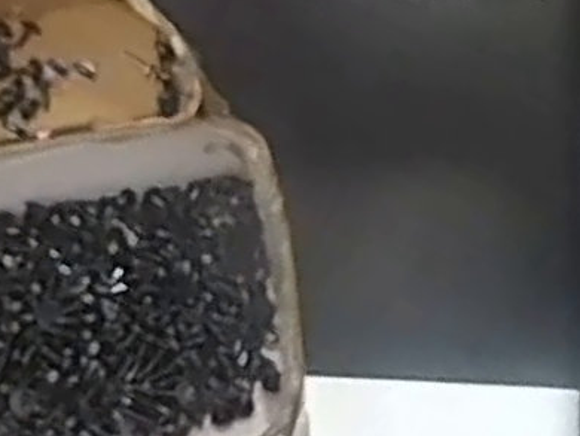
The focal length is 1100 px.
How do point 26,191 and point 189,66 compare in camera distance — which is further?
point 26,191

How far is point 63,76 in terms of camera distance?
49.5 centimetres

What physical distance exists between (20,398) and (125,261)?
0.234ft

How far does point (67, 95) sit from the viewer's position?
495mm

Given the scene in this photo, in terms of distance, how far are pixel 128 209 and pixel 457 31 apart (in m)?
0.170

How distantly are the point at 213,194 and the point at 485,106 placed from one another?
0.134 metres

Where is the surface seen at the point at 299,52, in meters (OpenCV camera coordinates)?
(0.005, -0.076, 0.507)

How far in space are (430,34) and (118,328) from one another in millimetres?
193

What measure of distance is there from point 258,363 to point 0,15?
7.57 inches

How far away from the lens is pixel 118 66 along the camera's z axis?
19.41 inches

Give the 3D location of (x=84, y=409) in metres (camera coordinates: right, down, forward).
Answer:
(-0.086, 0.080, 0.469)

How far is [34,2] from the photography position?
0.498m

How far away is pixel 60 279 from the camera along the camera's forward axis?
1.576 ft

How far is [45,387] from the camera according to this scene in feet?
1.546

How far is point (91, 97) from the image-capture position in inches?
19.42

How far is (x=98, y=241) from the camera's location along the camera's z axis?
482 mm

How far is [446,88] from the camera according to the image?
0.509 m

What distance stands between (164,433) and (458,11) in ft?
0.753

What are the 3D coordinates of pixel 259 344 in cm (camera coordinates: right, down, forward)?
(-1.3, 5.4, 47.1)
